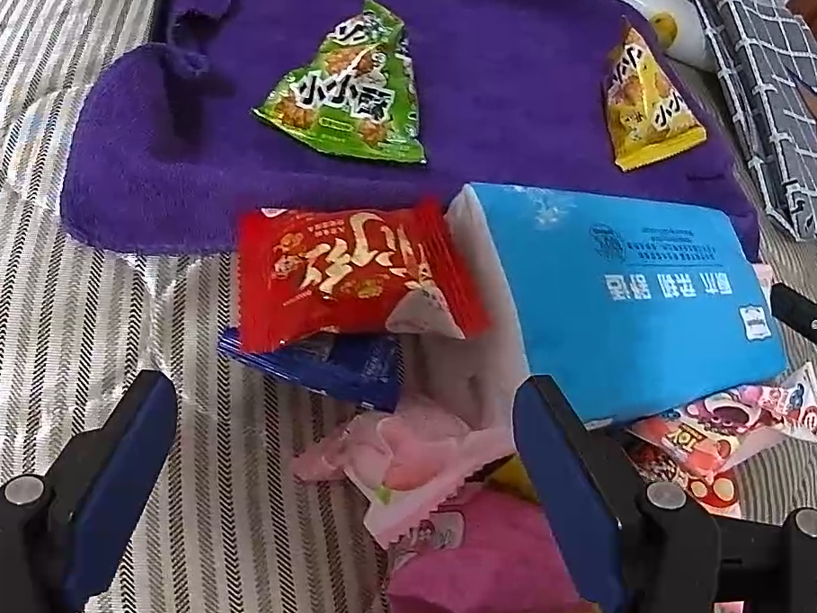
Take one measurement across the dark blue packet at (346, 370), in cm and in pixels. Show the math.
Real span ≈ 4.7 cm
Opposite edges: (245, 365), (404, 373)
Apparent span = sqrt((404 - 245)^2 + (373 - 365)^2) = 159 px
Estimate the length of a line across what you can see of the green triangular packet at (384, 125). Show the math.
Real span ≈ 6.2 cm
Opposite edges: (316, 55), (422, 164)
Apparent span = sqrt((422 - 316)^2 + (164 - 55)^2) = 152 px
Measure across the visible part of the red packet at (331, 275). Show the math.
Real span ≈ 7.1 cm
Opposite edges: (237, 283), (468, 265)
Apparent span = sqrt((468 - 237)^2 + (283 - 265)^2) = 232 px
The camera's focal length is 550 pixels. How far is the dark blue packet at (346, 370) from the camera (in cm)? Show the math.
Depth = focal length * real span / apparent span = 550 * 4.7 / 159 = 16.3 cm
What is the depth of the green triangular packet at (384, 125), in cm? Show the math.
Depth = focal length * real span / apparent span = 550 * 6.2 / 152 = 22.4 cm
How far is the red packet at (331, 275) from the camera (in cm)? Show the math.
Depth = focal length * real span / apparent span = 550 * 7.1 / 232 = 16.8 cm
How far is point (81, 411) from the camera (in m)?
0.155
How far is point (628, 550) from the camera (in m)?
0.062
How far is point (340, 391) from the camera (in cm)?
15.4
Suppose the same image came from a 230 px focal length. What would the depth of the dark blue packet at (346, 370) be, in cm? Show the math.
Depth = focal length * real span / apparent span = 230 * 4.7 / 159 = 6.8 cm
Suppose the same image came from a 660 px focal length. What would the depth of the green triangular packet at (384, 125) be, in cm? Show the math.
Depth = focal length * real span / apparent span = 660 * 6.2 / 152 = 26.9 cm
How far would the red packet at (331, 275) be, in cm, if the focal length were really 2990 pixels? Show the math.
Depth = focal length * real span / apparent span = 2990 * 7.1 / 232 = 91.5 cm
